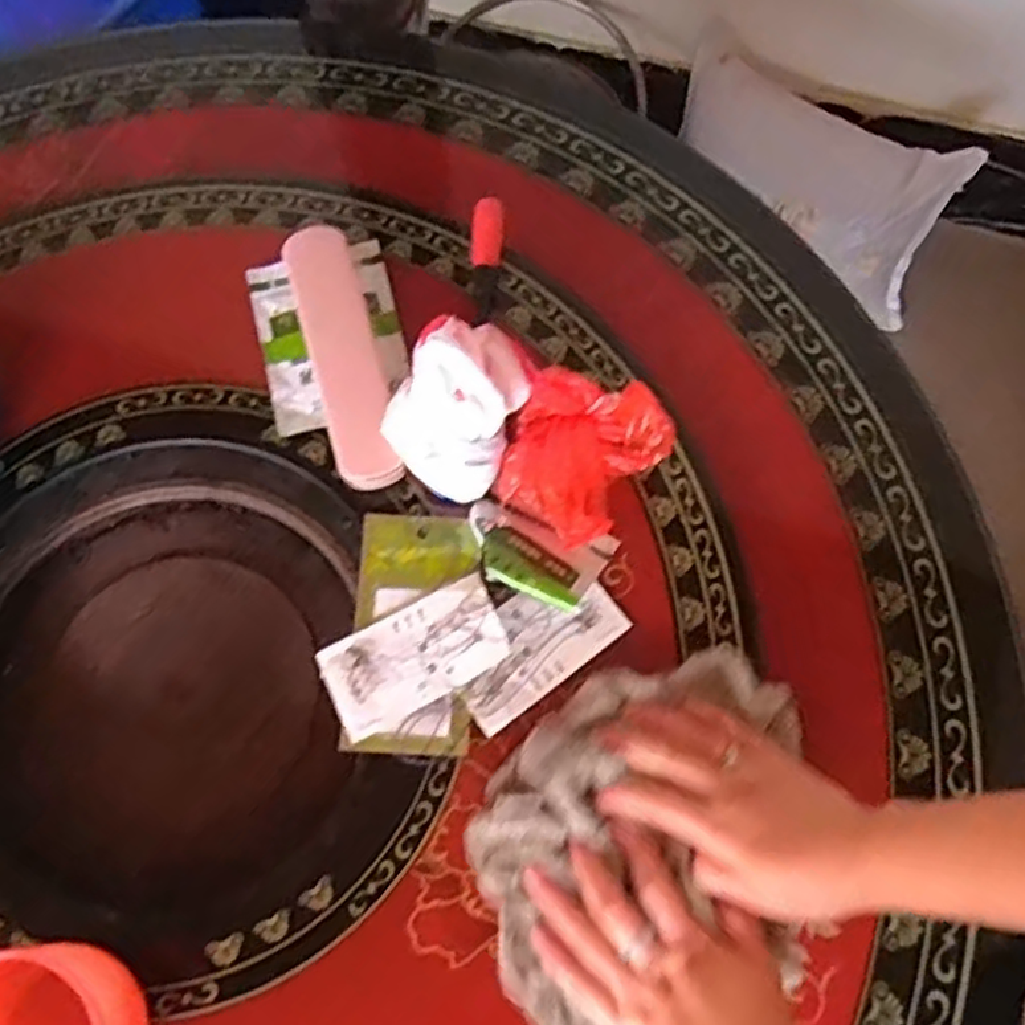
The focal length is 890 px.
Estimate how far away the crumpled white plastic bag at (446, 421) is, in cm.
57.0
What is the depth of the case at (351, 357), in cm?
62.3
